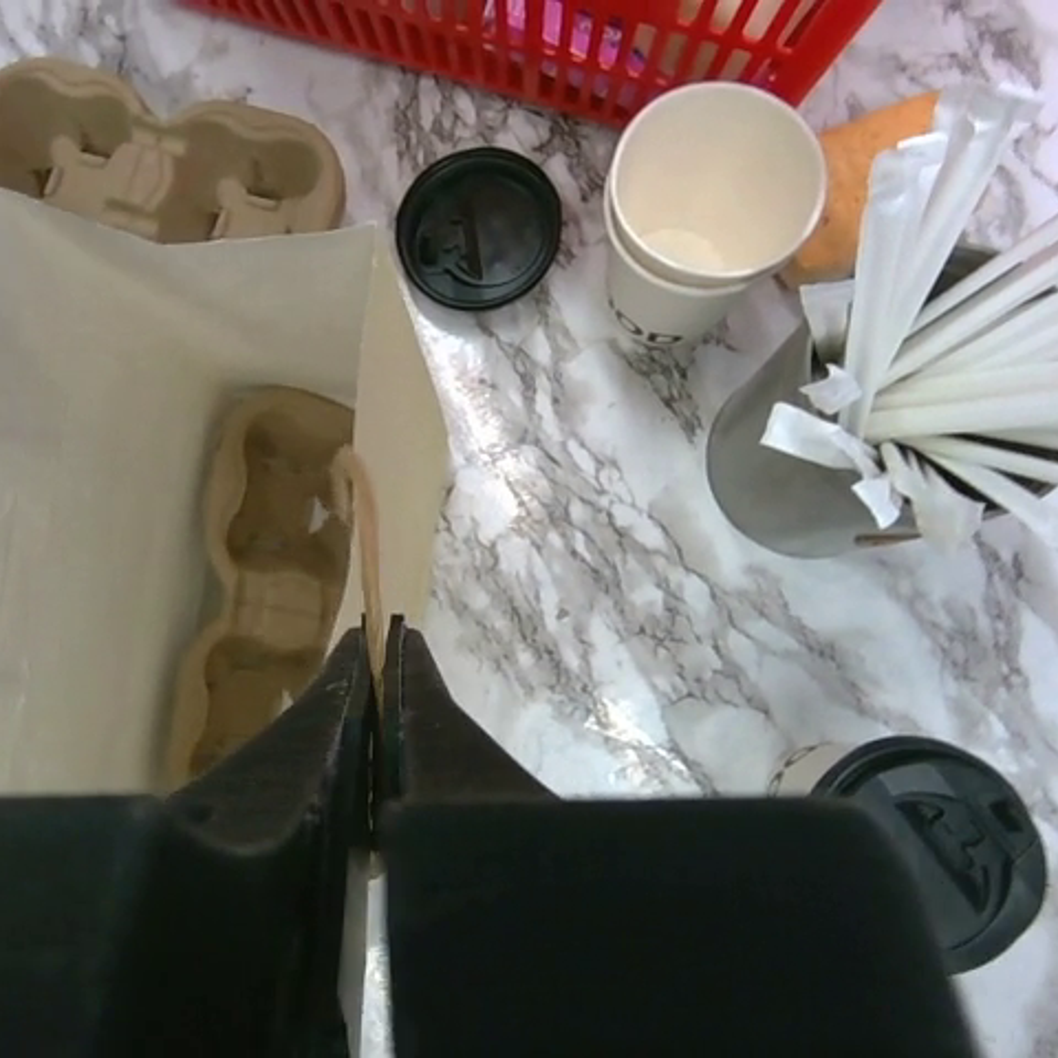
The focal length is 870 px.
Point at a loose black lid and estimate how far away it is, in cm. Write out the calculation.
Position in the image: (477, 225)
Edge pixels: (454, 154), (504, 305)
Apparent size = sqrt((504 - 454)**2 + (305 - 154)**2) = 159 px
True size ~ 9.2 cm
Depth = focal length * true size / apparent size = 870 * 9.2 / 159 = 50.3 cm
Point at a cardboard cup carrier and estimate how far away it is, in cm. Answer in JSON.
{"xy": [272, 574], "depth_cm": 44.3}
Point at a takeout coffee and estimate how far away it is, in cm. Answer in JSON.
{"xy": [922, 838], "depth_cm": 33.2}
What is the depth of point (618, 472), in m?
0.477
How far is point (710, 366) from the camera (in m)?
0.480
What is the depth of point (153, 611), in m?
0.371
